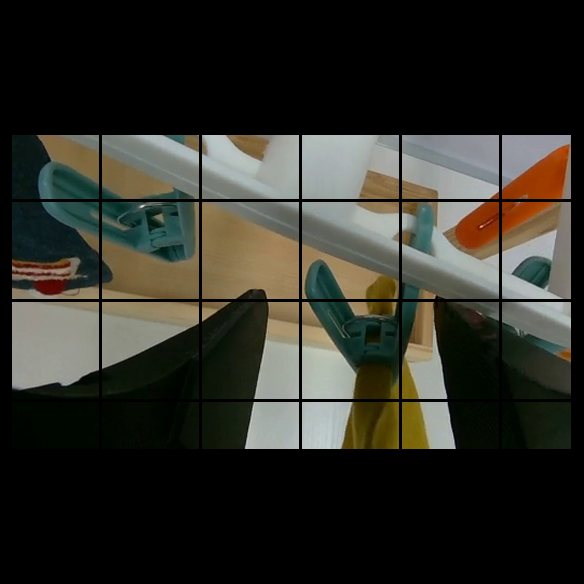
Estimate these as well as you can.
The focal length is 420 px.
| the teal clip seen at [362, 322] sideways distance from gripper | 0.5 cm to the right |
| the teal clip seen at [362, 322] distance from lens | 13.0 cm |
